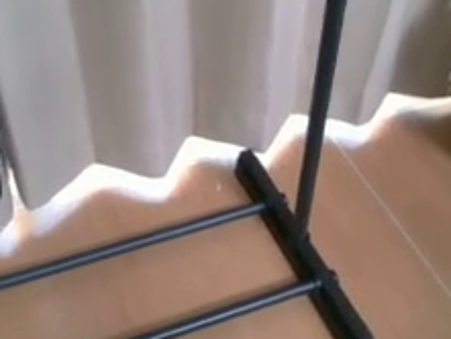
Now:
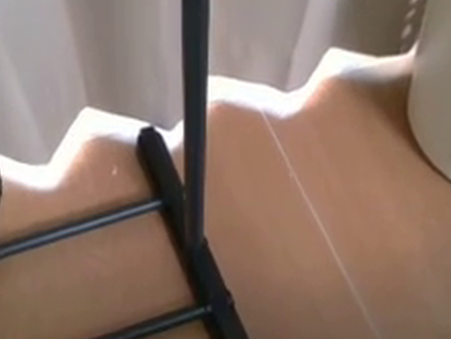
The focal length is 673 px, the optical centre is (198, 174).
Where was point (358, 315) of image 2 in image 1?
[440, 292]
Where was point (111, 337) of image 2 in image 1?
[234, 309]
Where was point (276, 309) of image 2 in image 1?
[370, 288]
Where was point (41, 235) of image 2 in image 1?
[164, 234]
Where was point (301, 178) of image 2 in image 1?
[375, 191]
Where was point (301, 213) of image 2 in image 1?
[380, 216]
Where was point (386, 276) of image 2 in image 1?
out of view
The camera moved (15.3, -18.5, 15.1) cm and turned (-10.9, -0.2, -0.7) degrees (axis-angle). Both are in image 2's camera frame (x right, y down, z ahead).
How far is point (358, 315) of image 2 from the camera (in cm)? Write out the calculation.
Match in image 1: (440, 292)
Lens distortion: small
Without the rotation = (440, 292) rotated by (10.9, 0.2, 0.7) degrees = (438, 166)
Disparity in y = 166 - 315 = -149 px
Pixels from centre = 166 - 174 = -8 px
Depth = (focal length · move down - pixels from centre · move ahead) / disparity = (673 · (-18.5) - (-8) · 15.1) / (-149) = (-12450.5 - (-120.8)) / (-149) = -12329.7 / (-149) = 82.7 cm
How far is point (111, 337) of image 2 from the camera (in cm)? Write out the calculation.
Match in image 1: (234, 309)
Lens distortion: small
Without the rotation = (234, 309) rotated by (10.9, 0.2, 0.7) degrees = (235, 180)
Disparity in y = 180 - 337 = -157 px
Pixels from centre = 180 - 174 = 6 px
Depth = (focal length · move down - pixels from centre · move ahead) / disparity = (673 · (-18.5) - 6 · 15.1) / (-157) = (-12450.5 - 90.6) / (-157) = -12541.1 / (-157) = 79.9 cm
